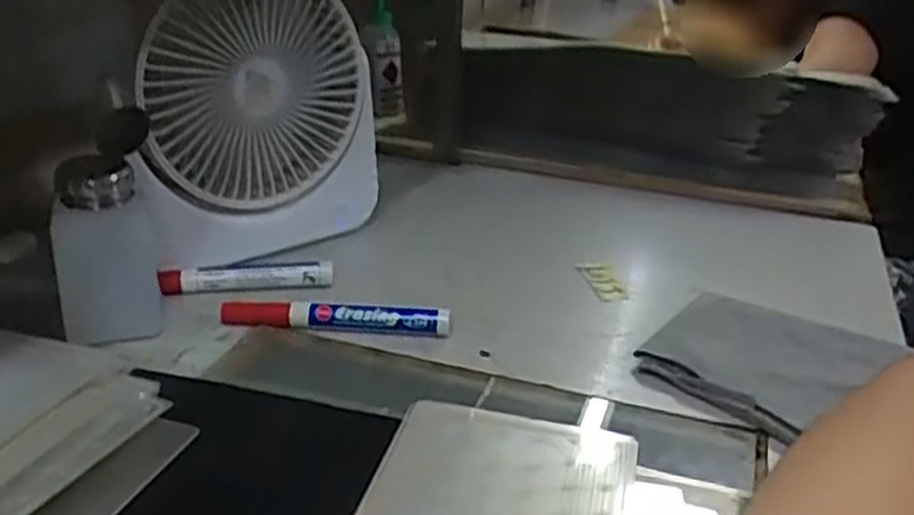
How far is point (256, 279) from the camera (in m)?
0.54
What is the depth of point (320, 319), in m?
0.50
